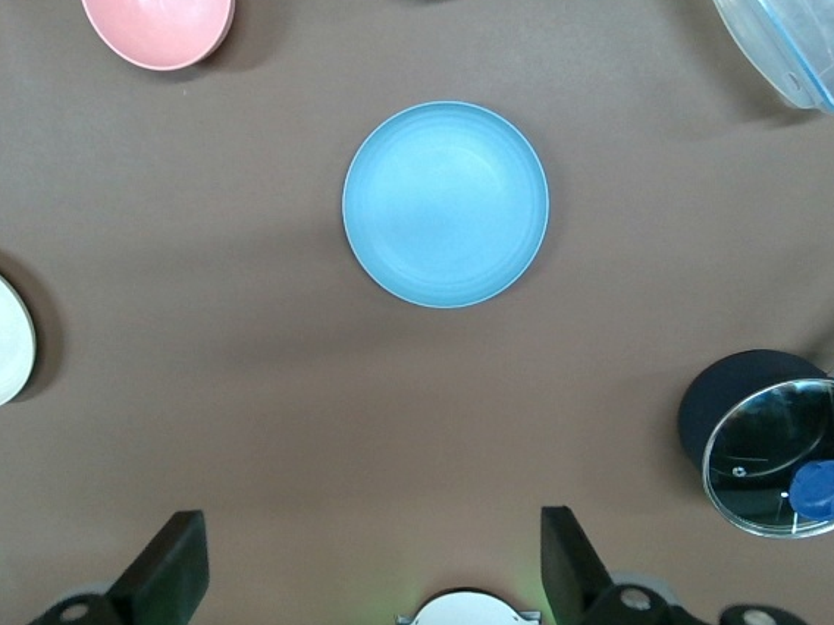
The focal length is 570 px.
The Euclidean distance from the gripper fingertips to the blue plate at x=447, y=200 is 43.4 cm.
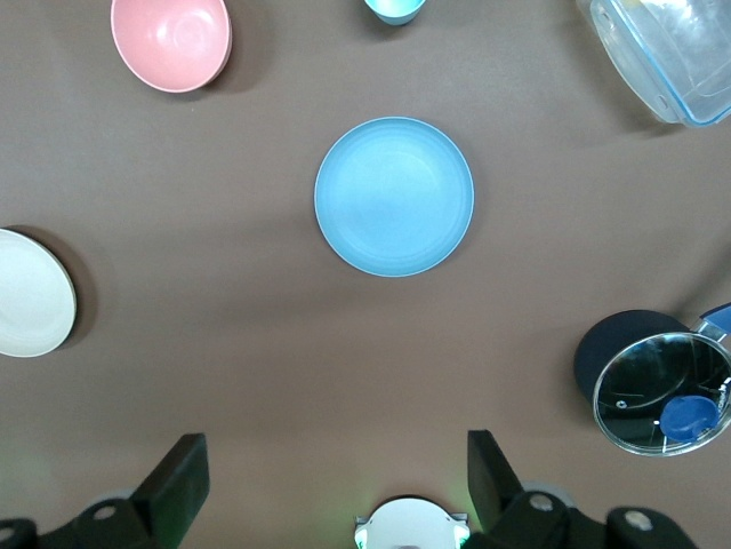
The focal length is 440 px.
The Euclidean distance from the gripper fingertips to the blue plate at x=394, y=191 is 43.6 cm.
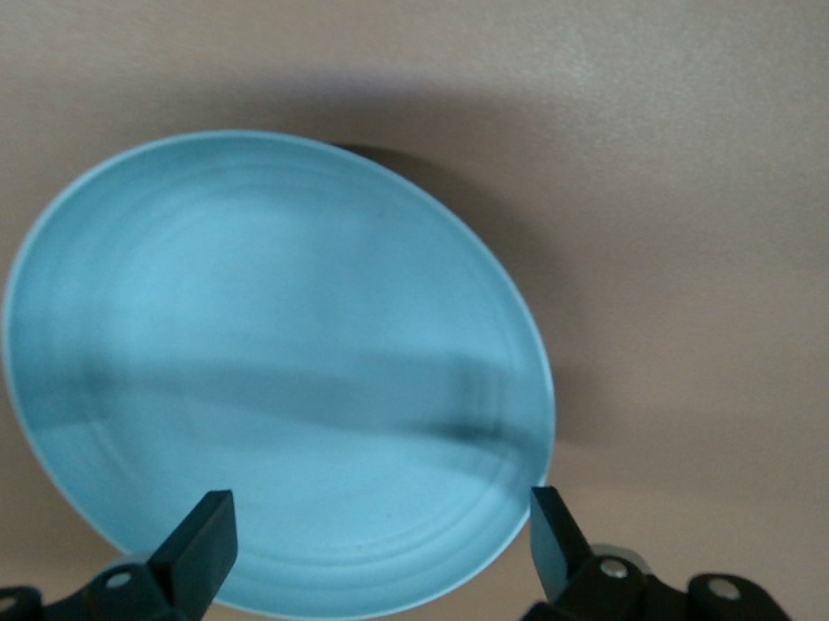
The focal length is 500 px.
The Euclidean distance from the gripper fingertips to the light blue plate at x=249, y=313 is 8.1 cm.
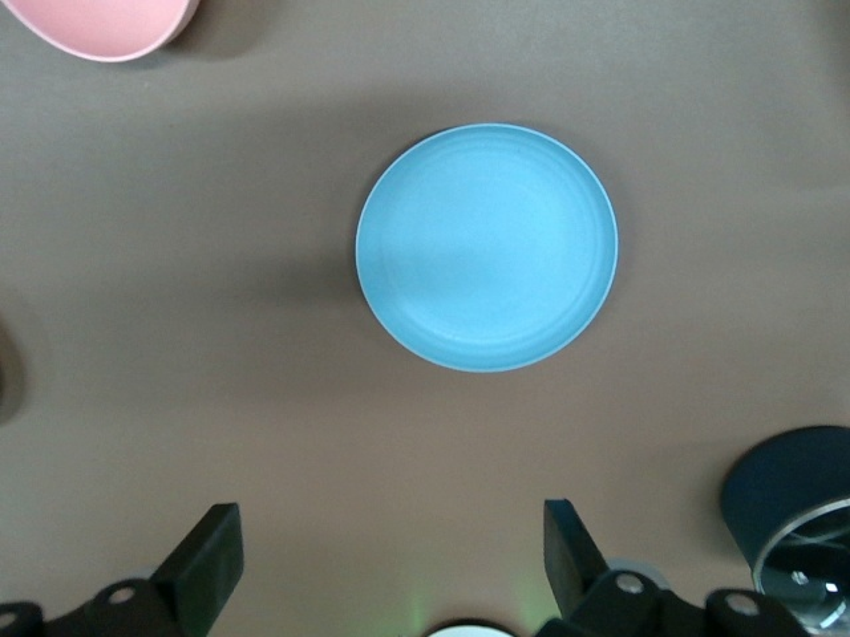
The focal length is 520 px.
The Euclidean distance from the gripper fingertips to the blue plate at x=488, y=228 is 27.7 cm.
